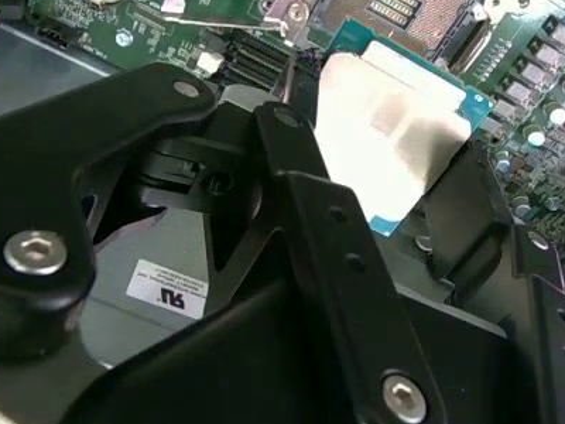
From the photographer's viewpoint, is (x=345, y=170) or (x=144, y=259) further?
(x=144, y=259)

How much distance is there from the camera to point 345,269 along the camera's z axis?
78 mm

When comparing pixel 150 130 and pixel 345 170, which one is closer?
pixel 150 130

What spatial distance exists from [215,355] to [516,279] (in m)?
0.063

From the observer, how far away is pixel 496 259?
11.6cm

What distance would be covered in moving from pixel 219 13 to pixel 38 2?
0.082 metres

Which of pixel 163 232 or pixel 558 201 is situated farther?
pixel 558 201

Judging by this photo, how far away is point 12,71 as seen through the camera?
23.9 centimetres

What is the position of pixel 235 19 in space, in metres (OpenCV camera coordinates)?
(-0.021, -0.085, 0.243)

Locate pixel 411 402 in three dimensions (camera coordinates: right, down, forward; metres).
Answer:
(0.015, 0.021, 0.064)

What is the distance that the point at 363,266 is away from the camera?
80 millimetres

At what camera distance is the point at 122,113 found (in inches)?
3.64

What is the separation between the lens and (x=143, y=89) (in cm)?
10.0

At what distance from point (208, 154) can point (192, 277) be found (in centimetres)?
10.7

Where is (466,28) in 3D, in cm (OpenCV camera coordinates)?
(8.0, -7.9, 22.9)

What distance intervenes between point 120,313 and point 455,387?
129 millimetres

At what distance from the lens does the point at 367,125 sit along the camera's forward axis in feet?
0.471

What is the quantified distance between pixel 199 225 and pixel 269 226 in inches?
5.36

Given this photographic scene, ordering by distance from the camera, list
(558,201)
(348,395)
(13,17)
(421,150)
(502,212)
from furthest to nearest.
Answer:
(558,201) > (13,17) > (421,150) > (502,212) > (348,395)

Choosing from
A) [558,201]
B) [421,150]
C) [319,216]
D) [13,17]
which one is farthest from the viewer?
[558,201]

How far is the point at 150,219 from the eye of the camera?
4.18 inches

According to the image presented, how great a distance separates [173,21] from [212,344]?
0.210m

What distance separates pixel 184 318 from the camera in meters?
0.192
